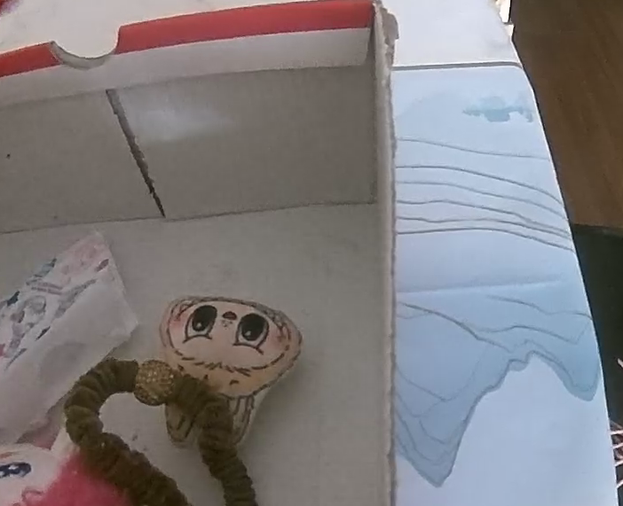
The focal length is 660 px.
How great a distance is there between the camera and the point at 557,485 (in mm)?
209

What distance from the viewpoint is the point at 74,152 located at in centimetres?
25.8

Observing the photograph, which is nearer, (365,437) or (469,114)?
(365,437)

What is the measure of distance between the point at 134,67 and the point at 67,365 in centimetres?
11.5

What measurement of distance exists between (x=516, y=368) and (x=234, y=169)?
0.135 metres

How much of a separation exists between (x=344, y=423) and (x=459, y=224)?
0.103m

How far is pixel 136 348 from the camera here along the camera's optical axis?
0.256m

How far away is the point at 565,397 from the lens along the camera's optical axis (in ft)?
0.745

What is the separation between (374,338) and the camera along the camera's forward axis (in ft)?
0.796

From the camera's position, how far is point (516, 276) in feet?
0.852

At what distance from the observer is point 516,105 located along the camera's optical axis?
31.9 cm

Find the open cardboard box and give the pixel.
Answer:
(378,277)

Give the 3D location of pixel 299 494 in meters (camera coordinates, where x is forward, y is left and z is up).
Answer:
(0.213, 0.005, -0.081)

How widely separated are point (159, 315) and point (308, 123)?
0.096 meters

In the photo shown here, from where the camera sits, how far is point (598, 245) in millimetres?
630

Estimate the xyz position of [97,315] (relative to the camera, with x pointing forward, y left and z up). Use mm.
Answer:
(251, 85, -22)

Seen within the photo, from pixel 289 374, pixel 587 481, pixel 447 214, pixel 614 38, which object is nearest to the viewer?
pixel 587 481

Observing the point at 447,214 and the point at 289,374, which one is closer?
the point at 289,374
